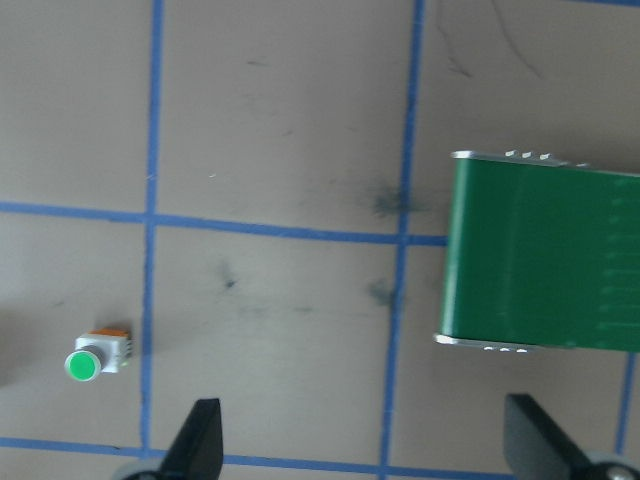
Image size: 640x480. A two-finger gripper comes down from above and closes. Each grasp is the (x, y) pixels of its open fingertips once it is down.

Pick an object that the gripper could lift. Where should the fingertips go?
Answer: [[101, 322], [101, 383]]

